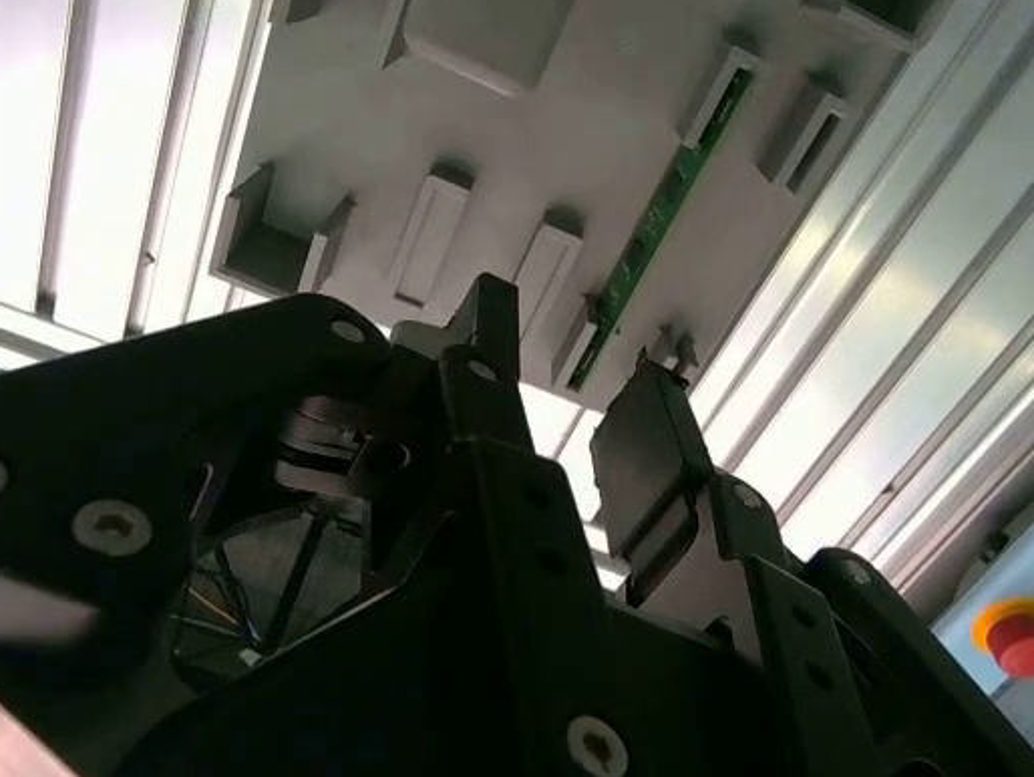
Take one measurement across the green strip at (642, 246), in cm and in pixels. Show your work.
Physical span: about 12.9 cm
Endpoints: (572, 374), (740, 69)
Span in pixels = sqrt((740 - 572)^2 + (374 - 69)^2) = 348 px
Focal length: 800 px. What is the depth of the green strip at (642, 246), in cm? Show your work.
Depth = focal length * physical span / span in pixels = 800 * 12.9 / 348 = 29.7 cm
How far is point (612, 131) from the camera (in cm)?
29.7
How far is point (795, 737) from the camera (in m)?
0.076
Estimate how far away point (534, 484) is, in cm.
9.4
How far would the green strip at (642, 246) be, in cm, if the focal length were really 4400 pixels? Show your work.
Depth = focal length * physical span / span in pixels = 4400 * 12.9 / 348 = 163.1 cm
